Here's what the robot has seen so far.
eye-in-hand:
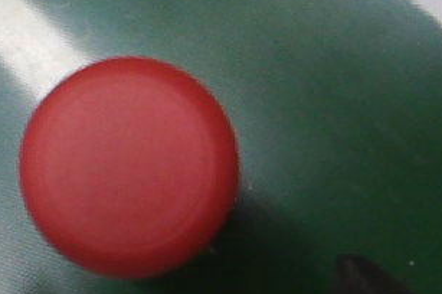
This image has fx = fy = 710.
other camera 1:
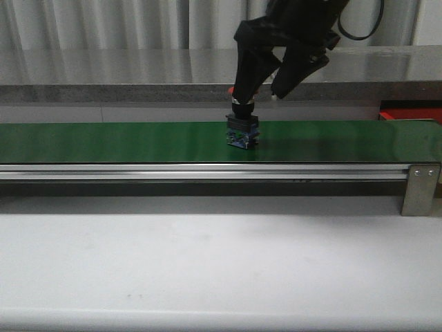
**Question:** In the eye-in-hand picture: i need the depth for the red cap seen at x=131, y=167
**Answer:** 11.8 centimeters or so.

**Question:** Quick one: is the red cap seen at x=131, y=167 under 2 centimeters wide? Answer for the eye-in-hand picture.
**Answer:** No.

